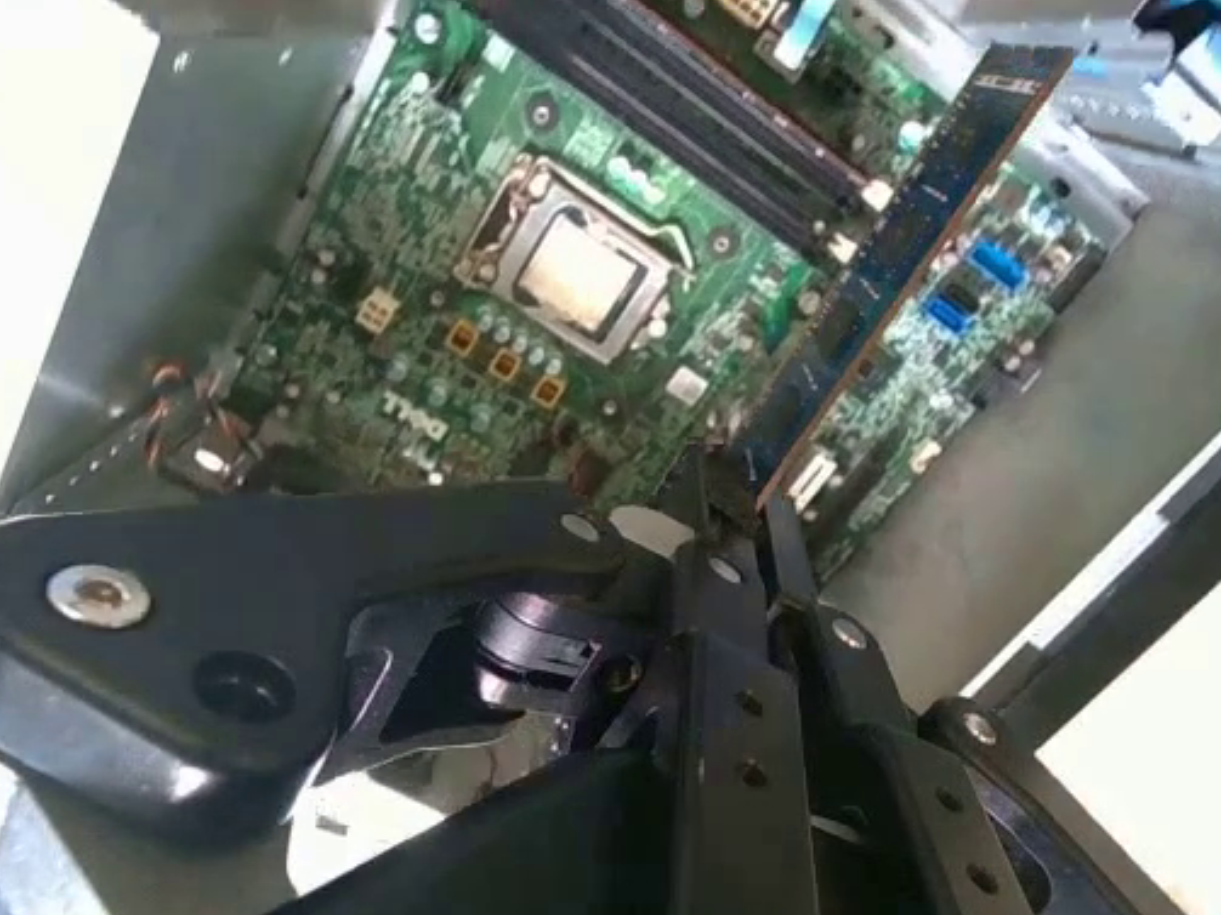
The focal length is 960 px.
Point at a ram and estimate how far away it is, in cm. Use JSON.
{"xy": [923, 239], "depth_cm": 14.6}
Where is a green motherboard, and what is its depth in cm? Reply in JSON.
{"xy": [389, 336], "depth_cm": 35.8}
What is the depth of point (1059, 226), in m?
0.34
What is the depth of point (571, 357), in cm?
36.6
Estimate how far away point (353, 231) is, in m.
0.34
